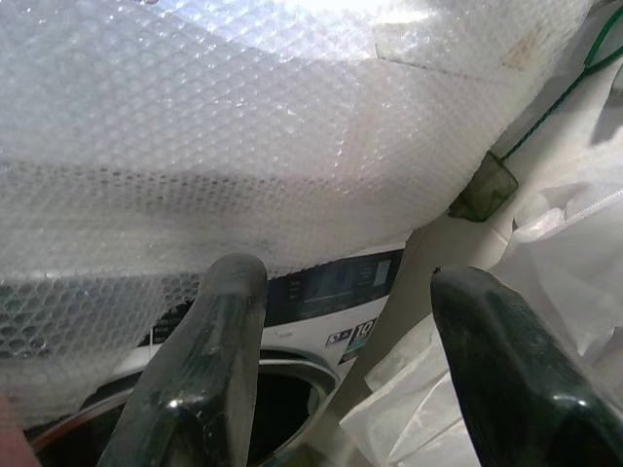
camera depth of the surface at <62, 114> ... 21.0 centimetres.
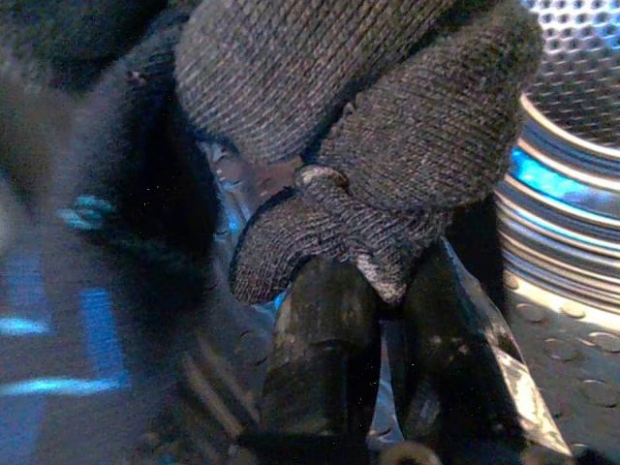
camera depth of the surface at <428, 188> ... 5.8 centimetres.
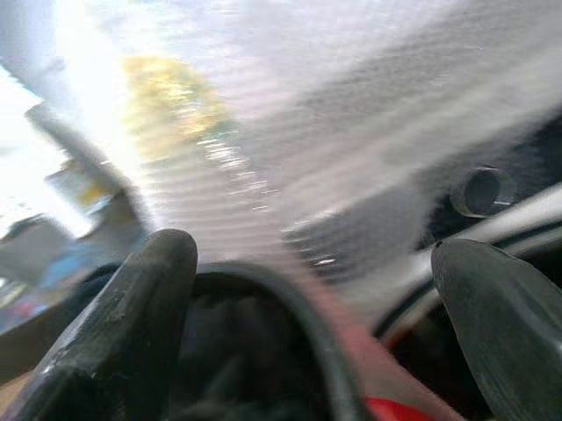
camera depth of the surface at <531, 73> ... 24.0 centimetres.
